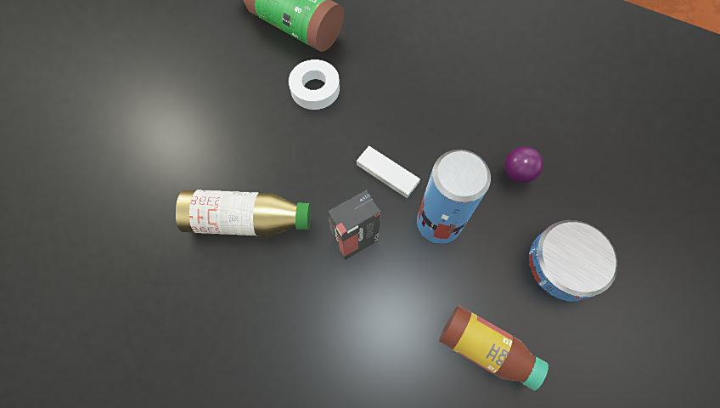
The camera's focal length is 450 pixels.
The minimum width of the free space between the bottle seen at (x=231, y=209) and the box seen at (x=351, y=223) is 27 millimeters.
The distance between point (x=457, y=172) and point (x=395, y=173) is 143 millimeters.
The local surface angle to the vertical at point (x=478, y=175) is 90°.
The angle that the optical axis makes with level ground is 68°.
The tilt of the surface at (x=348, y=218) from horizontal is 0°.
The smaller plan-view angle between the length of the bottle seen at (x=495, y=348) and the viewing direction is 59°.
